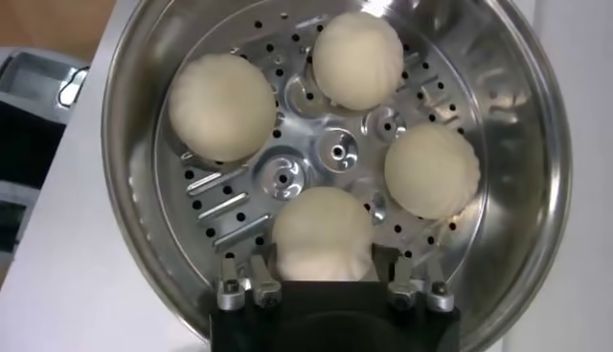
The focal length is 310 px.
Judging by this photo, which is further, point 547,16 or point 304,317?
point 547,16

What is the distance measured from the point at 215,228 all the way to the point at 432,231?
176mm

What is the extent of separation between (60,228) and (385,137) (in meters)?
0.36

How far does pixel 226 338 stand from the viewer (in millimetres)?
125

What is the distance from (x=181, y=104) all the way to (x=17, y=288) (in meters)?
0.30

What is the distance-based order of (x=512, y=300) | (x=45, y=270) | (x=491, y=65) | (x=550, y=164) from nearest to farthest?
(x=512, y=300)
(x=550, y=164)
(x=491, y=65)
(x=45, y=270)

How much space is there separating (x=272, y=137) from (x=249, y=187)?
0.04 metres

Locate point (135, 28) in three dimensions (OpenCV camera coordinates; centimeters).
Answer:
(-9.8, -8.4, 17.4)

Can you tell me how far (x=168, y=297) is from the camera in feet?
0.57

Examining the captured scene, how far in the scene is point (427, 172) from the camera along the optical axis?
0.746ft

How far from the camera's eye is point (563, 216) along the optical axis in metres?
0.20

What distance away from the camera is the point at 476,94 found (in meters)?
0.27

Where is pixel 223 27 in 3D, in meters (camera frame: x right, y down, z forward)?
(-0.070, -0.121, 0.251)

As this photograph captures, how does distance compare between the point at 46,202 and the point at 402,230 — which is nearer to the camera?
the point at 402,230

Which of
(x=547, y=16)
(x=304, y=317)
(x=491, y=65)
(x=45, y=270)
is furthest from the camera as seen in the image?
(x=547, y=16)

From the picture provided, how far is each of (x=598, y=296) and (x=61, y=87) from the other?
1.20 meters

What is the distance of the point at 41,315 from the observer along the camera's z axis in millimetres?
324

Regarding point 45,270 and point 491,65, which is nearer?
point 491,65

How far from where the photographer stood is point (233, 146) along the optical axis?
0.705ft

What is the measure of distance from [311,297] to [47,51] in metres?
1.13

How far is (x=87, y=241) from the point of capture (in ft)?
1.12

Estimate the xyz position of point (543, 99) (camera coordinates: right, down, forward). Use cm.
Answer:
(16.2, -5.5, 21.6)

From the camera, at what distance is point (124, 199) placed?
0.16m
